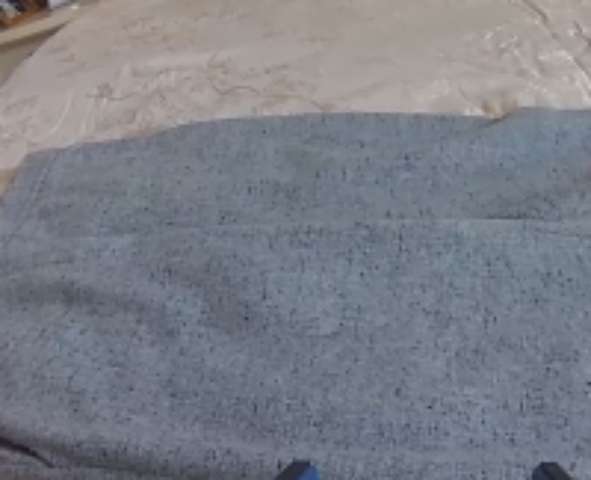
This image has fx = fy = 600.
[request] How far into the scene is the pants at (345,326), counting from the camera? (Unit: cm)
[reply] Looks like 31.3 centimetres.
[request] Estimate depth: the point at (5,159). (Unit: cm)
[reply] Its depth is about 61.3 centimetres.
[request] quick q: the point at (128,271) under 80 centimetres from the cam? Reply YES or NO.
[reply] YES.
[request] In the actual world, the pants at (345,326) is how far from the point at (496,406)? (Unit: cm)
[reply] I'd say 9.1 centimetres.
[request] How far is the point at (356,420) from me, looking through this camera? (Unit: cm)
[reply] Approximately 26.7 centimetres.
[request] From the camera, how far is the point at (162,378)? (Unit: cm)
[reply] Looks like 30.2 centimetres.
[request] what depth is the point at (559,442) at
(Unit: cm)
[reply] 23.8 centimetres from the camera.
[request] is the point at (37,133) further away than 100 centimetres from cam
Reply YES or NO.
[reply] NO.
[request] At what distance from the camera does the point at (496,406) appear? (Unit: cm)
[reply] Approximately 26.0 centimetres.
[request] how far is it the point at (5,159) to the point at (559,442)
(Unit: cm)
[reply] Straight line: 61.4 centimetres.
